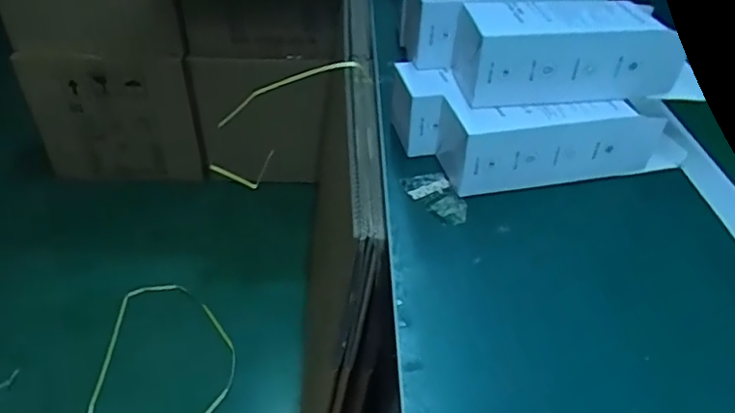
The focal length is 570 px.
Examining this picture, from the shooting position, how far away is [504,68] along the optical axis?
49.3 centimetres

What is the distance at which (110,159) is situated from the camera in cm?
181.6

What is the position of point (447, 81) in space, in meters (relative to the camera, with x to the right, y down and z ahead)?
(0.077, -0.121, 0.557)

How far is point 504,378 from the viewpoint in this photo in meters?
0.39

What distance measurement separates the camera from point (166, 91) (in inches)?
61.38

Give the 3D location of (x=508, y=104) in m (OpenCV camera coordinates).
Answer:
(0.127, -0.091, 0.517)

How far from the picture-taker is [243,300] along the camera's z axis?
4.818 ft

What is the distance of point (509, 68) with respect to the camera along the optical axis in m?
0.49

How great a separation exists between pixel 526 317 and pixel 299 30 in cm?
115.1

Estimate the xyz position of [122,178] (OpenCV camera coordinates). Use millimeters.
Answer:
(-778, -90, 1828)

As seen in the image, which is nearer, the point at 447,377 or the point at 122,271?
the point at 447,377

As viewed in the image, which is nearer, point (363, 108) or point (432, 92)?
point (432, 92)

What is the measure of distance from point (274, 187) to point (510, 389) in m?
1.36

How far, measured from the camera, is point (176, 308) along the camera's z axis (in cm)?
133.1

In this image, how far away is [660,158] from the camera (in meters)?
0.56

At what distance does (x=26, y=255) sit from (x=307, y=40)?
100.0 centimetres

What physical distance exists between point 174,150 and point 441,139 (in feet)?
4.46

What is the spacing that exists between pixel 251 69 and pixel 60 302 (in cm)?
76.3

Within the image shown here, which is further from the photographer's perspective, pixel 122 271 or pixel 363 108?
pixel 122 271

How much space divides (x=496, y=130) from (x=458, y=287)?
140mm

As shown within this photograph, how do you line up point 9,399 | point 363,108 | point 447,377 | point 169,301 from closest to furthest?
point 447,377 < point 363,108 < point 9,399 < point 169,301

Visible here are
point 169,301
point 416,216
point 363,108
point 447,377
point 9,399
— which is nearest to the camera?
point 447,377

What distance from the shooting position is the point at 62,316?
1.41 m
